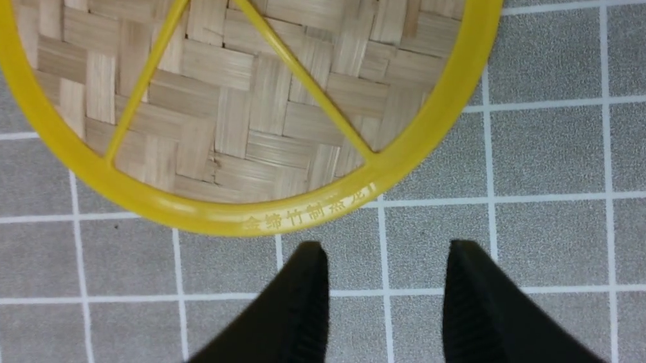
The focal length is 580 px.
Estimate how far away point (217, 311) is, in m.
0.264
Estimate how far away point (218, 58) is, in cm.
22.4
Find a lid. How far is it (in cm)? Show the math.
Pixel: (248, 75)
Edges: (2, 67), (482, 67)
Size in pixels = 482 - 2 = 480 px
Real size ≈ 20.2 cm
Depth = focal length × real size / size in pixels = 580 × 20.2 / 480 = 24.4 cm
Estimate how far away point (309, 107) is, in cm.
22.6
